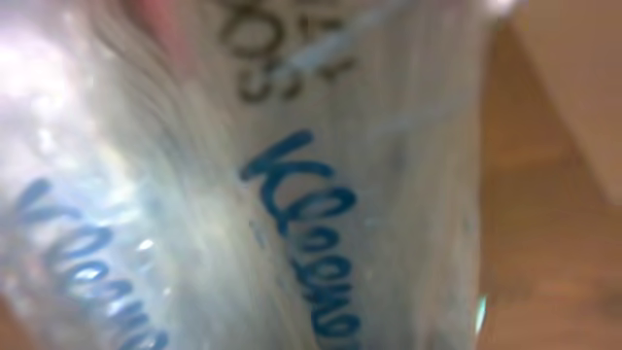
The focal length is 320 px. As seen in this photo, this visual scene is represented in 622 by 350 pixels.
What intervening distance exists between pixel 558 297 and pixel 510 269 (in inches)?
2.72

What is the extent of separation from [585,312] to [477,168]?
0.777 feet

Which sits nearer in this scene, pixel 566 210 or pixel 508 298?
pixel 508 298

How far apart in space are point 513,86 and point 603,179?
0.671 feet

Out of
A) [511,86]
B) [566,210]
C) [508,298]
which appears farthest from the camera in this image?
[511,86]

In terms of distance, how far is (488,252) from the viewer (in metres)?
0.455

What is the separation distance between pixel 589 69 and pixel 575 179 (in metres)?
0.175

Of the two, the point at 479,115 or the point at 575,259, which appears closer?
the point at 575,259

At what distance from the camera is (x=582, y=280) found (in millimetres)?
442

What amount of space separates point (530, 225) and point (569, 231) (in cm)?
5.7

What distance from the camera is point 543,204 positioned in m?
0.482

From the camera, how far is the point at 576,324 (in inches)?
16.62

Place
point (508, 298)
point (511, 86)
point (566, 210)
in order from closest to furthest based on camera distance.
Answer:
point (508, 298) → point (566, 210) → point (511, 86)

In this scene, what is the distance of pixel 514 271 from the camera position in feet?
1.463

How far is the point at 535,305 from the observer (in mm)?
430

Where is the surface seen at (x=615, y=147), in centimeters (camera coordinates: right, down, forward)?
(46.6, -4.0, 47.4)

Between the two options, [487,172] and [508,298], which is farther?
[487,172]

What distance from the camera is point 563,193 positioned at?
0.488 metres

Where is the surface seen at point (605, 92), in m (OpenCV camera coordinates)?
(0.452, -0.122, 0.474)

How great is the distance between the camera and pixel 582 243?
1.512 feet

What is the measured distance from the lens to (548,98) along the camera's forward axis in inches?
21.73

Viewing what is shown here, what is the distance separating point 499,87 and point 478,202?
22.8 centimetres

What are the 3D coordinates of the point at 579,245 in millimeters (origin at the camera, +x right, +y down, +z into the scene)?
(400, 106, 460)
